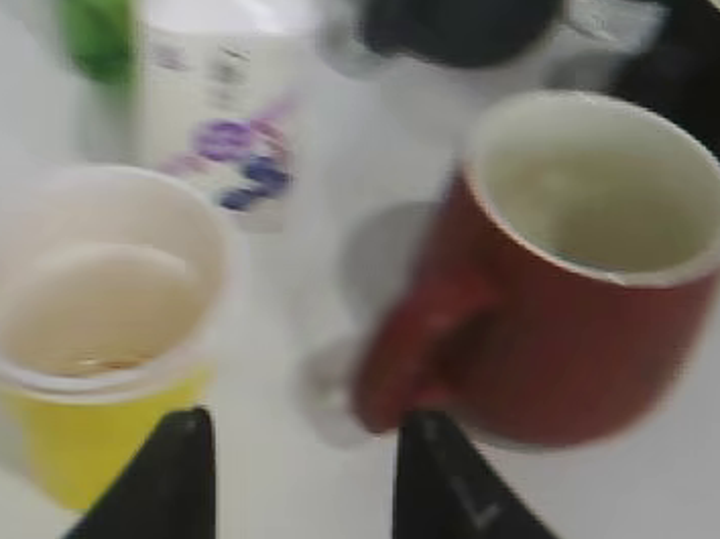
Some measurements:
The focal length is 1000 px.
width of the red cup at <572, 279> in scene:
80 millimeters
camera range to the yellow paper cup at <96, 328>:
285 millimeters
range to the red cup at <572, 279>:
261 millimeters
